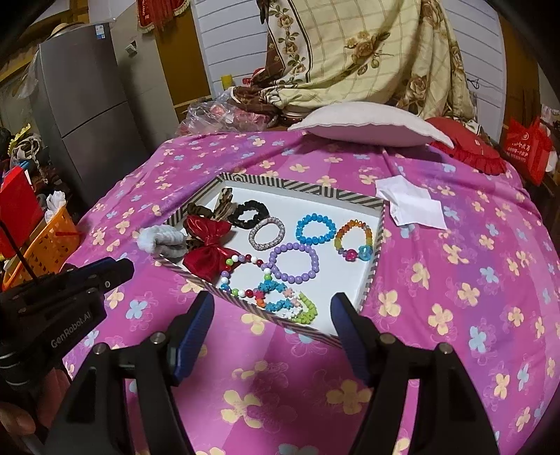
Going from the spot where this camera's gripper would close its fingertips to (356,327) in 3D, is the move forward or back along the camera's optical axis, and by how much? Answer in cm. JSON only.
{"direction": "back", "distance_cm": 4.4}

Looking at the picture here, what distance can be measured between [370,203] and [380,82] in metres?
0.644

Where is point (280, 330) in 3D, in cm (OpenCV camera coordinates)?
(1.2, 10.2, 22.6)

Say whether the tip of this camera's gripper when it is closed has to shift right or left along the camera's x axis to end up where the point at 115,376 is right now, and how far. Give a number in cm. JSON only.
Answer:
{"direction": "left", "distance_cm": 6.3}

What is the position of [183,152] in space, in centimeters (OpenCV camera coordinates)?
(-30.9, -31.0, 67.6)

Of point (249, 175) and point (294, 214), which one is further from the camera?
point (249, 175)

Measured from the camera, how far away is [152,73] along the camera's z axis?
106.1 centimetres

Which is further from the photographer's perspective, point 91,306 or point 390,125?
point 390,125

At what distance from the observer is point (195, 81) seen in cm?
101.4

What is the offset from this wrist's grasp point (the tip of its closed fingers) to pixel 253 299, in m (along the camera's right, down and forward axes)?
(-0.022, 0.036, 0.124)

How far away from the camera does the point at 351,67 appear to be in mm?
637

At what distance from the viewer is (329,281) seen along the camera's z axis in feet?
0.844

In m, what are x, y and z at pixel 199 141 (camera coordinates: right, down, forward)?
(-0.280, -0.386, 0.752)

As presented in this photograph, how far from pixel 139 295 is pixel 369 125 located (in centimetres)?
57.5

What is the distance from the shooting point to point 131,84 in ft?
3.604

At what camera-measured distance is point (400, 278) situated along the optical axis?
9.46 inches

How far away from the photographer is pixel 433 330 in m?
0.181

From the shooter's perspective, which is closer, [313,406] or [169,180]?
[313,406]

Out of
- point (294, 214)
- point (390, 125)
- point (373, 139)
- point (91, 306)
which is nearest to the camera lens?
point (91, 306)

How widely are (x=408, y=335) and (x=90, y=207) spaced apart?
4.904ft

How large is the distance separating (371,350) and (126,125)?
63.05 inches

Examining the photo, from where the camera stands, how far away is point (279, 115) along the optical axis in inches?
32.25

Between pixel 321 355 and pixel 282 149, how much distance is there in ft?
1.637

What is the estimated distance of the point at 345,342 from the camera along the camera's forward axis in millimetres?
91

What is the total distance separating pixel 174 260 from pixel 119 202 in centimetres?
39.9

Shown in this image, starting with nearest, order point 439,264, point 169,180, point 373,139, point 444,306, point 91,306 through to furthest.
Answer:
1. point 91,306
2. point 444,306
3. point 439,264
4. point 373,139
5. point 169,180

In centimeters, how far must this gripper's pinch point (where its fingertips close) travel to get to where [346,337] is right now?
5.3
